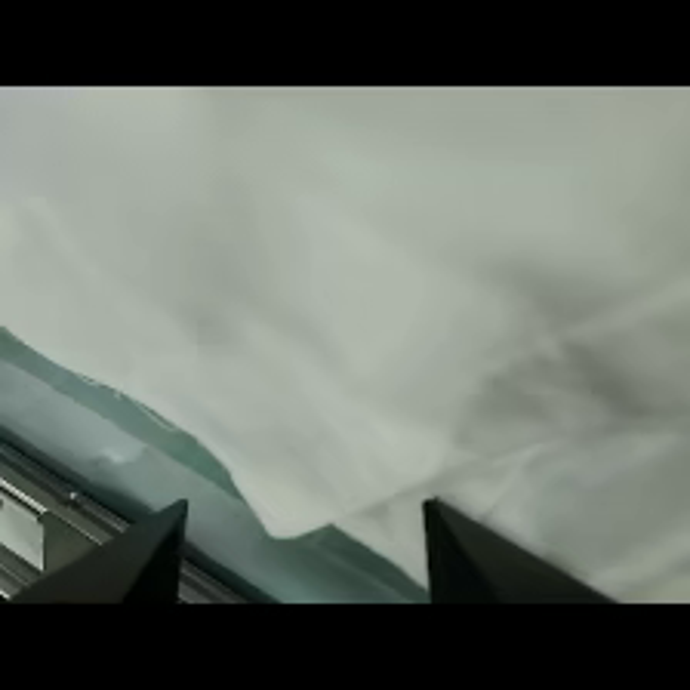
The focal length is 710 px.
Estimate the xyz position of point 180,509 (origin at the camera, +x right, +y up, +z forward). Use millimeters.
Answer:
(-32, -33, 187)

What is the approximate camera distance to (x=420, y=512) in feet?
0.60

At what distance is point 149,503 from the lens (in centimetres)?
28.7

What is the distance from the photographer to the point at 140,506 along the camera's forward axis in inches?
11.56

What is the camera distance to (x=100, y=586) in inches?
5.38

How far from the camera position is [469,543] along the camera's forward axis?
6.46 inches

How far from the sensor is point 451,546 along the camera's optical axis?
0.567 ft

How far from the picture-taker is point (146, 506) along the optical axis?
11.41 inches

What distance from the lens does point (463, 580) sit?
0.543 feet

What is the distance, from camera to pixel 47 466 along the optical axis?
321 mm
